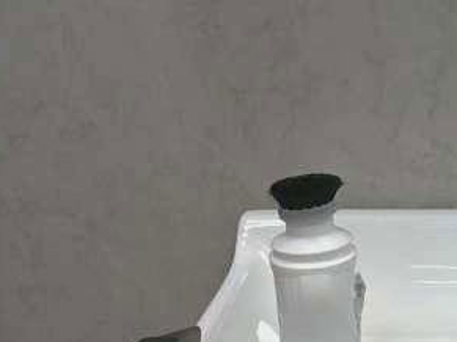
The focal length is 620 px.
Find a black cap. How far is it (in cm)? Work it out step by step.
Pixel: (299, 192)
Edge pixels: (272, 195), (338, 188)
Apparent size = √((338 − 272)² + (195 − 188)²) = 66 px
True size ≈ 2.8 cm
Distance from the camera = focal length × true size / apparent size = 620 × 2.8 / 66 = 26.3 cm
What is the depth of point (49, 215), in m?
0.535
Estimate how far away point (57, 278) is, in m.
0.552
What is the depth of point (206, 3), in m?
0.467
